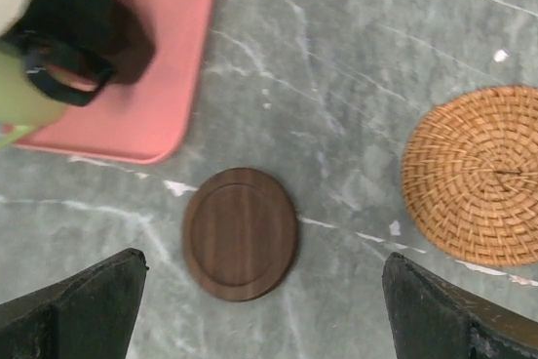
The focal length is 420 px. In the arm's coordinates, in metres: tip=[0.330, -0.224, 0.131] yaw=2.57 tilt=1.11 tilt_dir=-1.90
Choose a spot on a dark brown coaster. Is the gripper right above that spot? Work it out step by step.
Dark brown coaster: pixel (241, 217)
Where the gripper would land: (354, 266)
Error right in the picture ≈ -0.075 m
Error up in the picture ≈ 0.032 m
Picture right, in the arm's axes = (cos(yaw), sin(yaw)) = (cos(2.57), sin(2.57)) = (-0.841, 0.541)
Picture up, in the arm's axes = (-sin(yaw), cos(yaw)) = (-0.541, -0.841)
Move = error right * picture right + error up * picture up = -0.075 * (-0.841, 0.541) + 0.032 * (-0.541, -0.841) = (0.046, -0.067) m
Target = tip + move = (0.330, -0.224) + (0.046, -0.067) = (0.376, -0.291) m
Length of the move = sqrt(0.046^2 + (-0.067)^2) = 0.081 m
Lined up (within 0.02 m)? 0.081 >= 0.02, so no
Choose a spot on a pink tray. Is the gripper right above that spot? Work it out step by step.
Pink tray: pixel (129, 127)
Where the gripper would land: (354, 266)
Error right in the picture ≈ -0.183 m
Error up in the picture ≈ 0.112 m
Picture right, in the arm's axes = (cos(yaw), sin(yaw)) = (cos(2.57), sin(2.57)) = (-0.841, 0.541)
Picture up, in the arm's axes = (-sin(yaw), cos(yaw)) = (-0.541, -0.841)
Move = error right * picture right + error up * picture up = -0.183 * (-0.841, 0.541) + 0.112 * (-0.541, -0.841) = (0.093, -0.193) m
Target = tip + move = (0.330, -0.224) + (0.093, -0.193) = (0.423, -0.417) m
Length of the move = sqrt(0.093^2 + (-0.193)^2) = 0.214 m
Lined up (within 0.02 m)? 0.214 >= 0.02, so no
